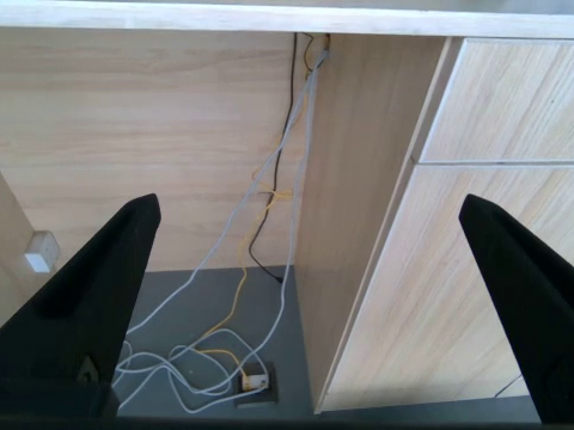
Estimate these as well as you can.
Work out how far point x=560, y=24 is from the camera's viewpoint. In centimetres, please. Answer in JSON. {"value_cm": 31.9}
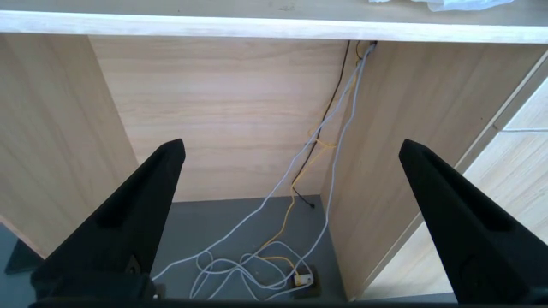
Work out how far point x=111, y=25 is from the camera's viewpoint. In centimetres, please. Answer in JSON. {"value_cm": 25.7}
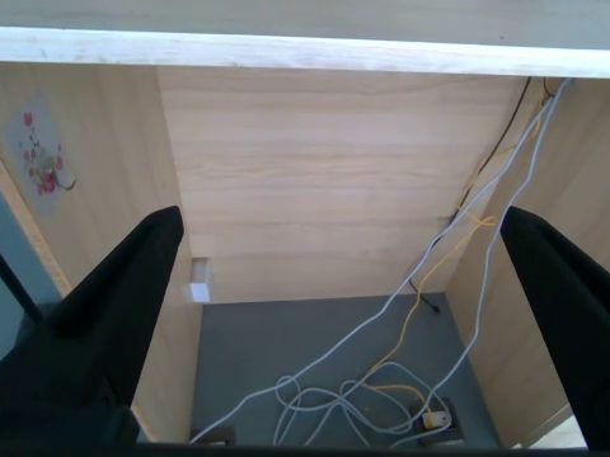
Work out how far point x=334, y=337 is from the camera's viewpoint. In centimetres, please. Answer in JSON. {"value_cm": 113.4}
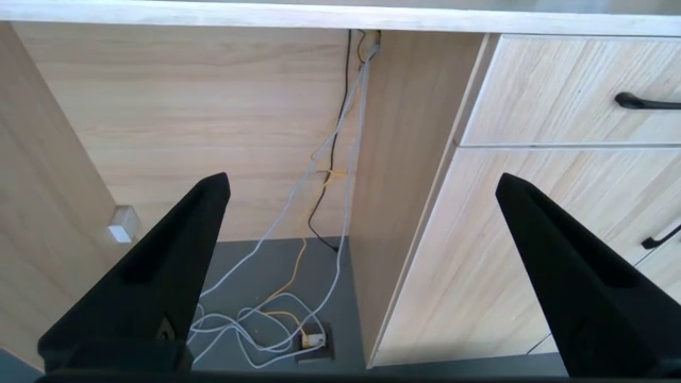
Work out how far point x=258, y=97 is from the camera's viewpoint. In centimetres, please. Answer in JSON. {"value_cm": 85.6}
